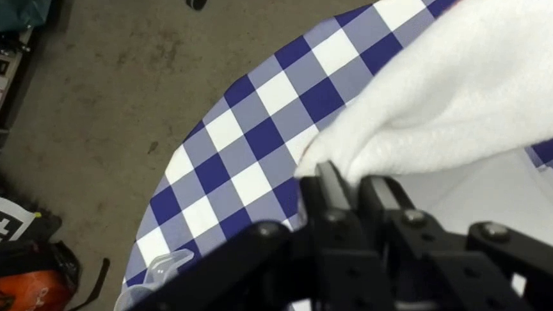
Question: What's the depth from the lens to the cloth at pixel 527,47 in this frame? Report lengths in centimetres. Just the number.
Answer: 16.0

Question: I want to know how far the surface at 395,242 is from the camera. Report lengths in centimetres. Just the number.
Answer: 13.1

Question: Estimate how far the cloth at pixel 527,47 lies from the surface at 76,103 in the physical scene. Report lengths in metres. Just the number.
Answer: 1.860

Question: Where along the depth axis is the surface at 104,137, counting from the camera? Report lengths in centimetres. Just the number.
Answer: 172.4

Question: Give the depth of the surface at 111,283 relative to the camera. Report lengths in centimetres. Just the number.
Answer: 165.4

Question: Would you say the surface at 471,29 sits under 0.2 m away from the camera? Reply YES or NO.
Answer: YES

